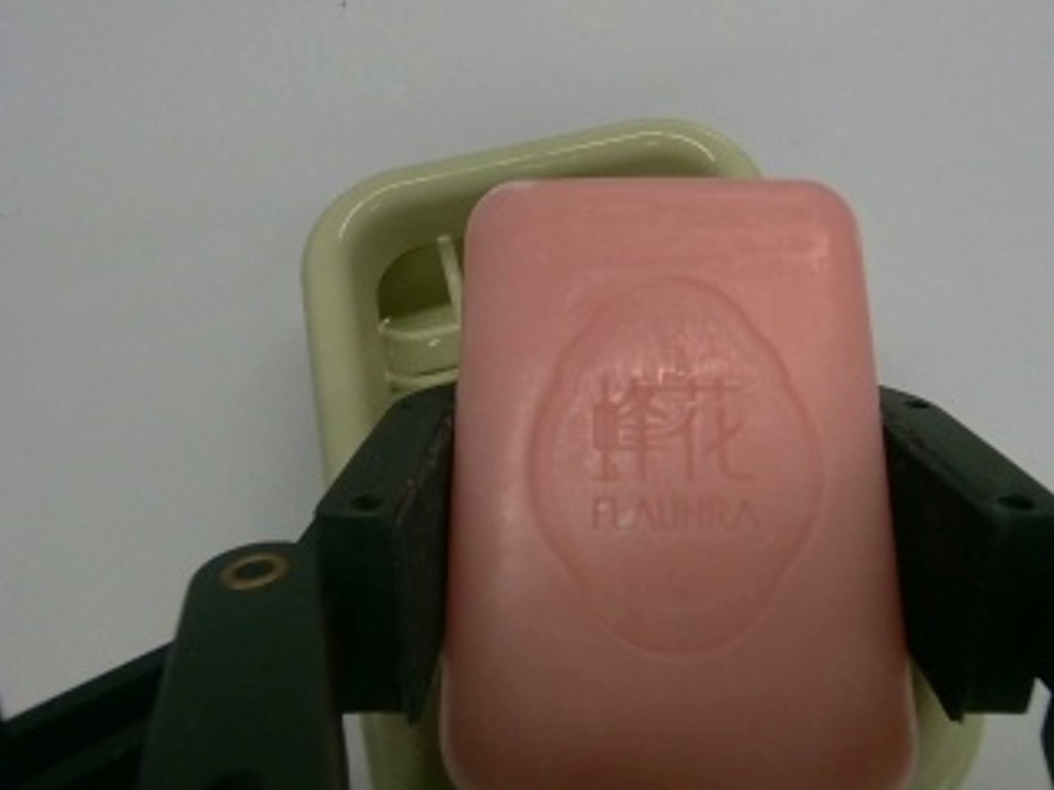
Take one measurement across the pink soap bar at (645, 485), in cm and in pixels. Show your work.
Physical span ≈ 4.9 cm
Endpoints: (456, 485), (884, 485)
Apparent span = 884 − 456 = 428 px
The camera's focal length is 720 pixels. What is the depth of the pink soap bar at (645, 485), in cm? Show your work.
Depth = focal length × physical span ÷ apparent span = 720 × 4.9 ÷ 428 = 8.2 cm
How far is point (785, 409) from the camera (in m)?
0.081
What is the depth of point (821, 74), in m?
0.183
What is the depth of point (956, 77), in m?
0.183
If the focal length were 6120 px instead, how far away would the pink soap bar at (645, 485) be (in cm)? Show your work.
Depth = focal length × physical span ÷ apparent span = 6120 × 4.9 ÷ 428 = 70.1 cm
